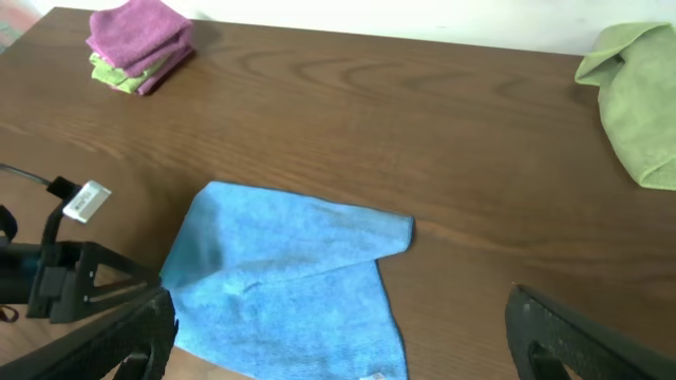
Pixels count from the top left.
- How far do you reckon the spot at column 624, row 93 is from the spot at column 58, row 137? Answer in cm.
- About 86.9 centimetres, straight-line.
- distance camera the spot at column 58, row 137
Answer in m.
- 0.594 metres from the camera.
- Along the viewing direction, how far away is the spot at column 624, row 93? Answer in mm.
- Estimated at 432 millimetres.
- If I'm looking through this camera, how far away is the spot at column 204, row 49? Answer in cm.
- Around 65.4 centimetres.
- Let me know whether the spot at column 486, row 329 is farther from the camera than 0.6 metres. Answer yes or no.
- no
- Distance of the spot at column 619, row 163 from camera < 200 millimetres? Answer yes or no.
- no
